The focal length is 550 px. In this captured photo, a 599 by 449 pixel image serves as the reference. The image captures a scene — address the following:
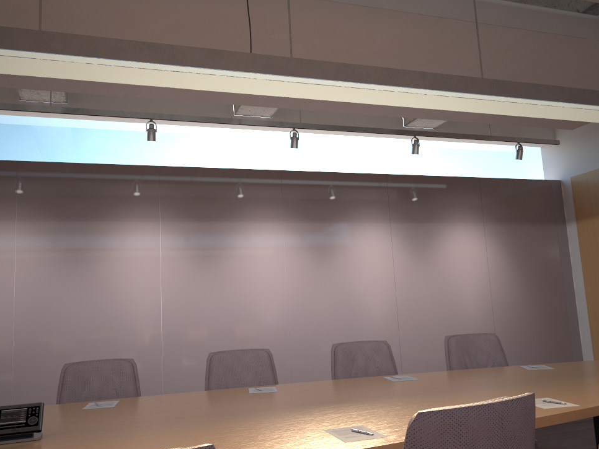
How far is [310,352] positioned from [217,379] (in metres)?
3.18

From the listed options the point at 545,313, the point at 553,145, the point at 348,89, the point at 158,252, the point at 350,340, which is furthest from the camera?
the point at 553,145

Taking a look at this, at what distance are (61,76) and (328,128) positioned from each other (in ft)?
12.3

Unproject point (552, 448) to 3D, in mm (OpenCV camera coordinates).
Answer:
(2060, 1826, 4485)

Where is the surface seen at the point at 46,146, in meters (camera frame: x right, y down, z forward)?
(-3.05, -0.94, 6.59)

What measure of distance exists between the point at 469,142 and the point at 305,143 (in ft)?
9.05

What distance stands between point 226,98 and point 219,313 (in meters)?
2.86

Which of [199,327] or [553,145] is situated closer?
[199,327]

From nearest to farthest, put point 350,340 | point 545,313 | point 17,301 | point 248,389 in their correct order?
point 248,389 < point 17,301 < point 350,340 < point 545,313

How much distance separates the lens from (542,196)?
8603mm

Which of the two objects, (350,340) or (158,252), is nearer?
(158,252)

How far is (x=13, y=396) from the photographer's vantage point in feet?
18.9

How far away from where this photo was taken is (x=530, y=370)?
363 centimetres

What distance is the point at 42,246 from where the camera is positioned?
6.10 meters

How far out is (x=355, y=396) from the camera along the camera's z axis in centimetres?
296

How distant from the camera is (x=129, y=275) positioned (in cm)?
636

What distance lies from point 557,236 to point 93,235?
677 centimetres

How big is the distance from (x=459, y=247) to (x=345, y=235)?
179cm

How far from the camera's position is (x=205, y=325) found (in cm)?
656

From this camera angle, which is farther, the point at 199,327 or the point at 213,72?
the point at 199,327

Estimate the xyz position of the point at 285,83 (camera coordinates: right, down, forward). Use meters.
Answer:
(-0.07, -0.74, 2.88)

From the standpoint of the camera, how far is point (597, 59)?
447 cm

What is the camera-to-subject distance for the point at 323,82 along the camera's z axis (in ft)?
9.60
